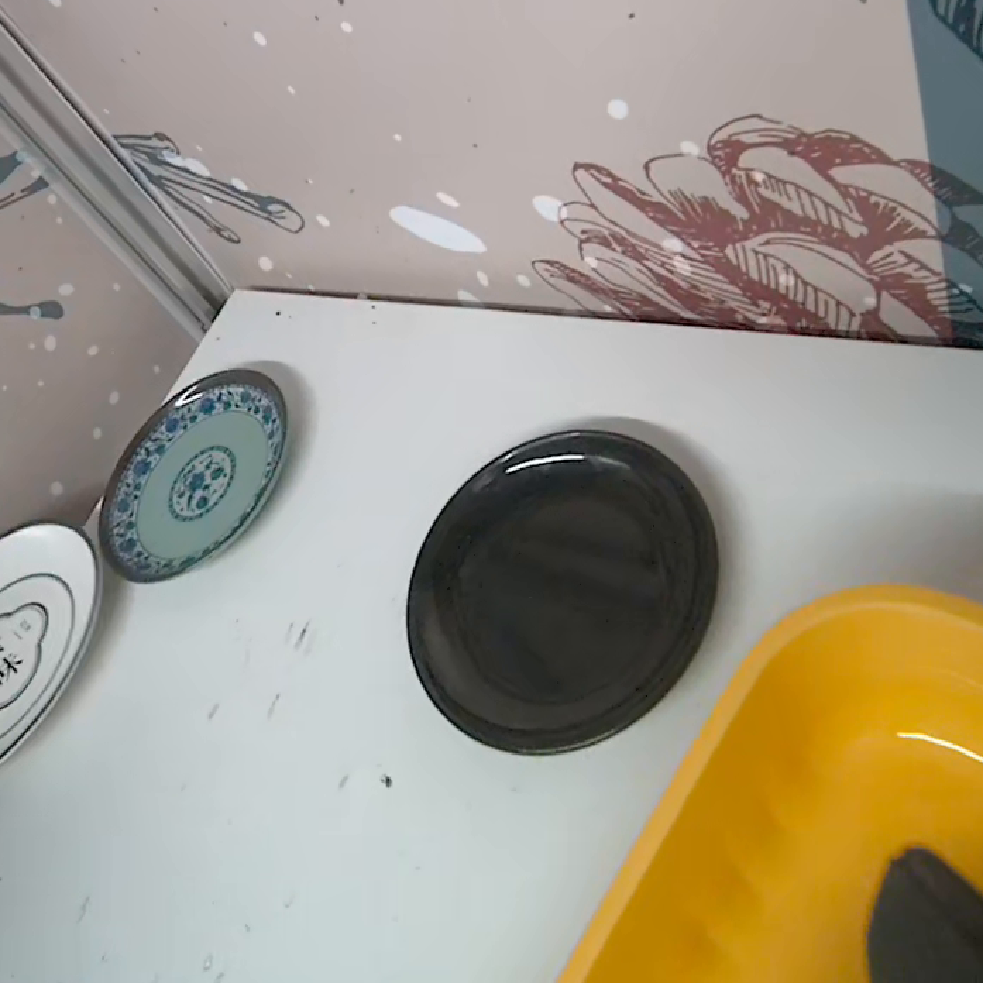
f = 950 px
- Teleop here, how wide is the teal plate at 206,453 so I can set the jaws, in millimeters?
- around 153 mm
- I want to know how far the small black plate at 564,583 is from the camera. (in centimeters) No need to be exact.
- around 45 cm
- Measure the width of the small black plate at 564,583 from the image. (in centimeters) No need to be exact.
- around 15 cm
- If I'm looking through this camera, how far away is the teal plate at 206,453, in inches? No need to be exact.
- around 25 in
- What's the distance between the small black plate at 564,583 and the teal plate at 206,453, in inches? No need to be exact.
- around 11 in
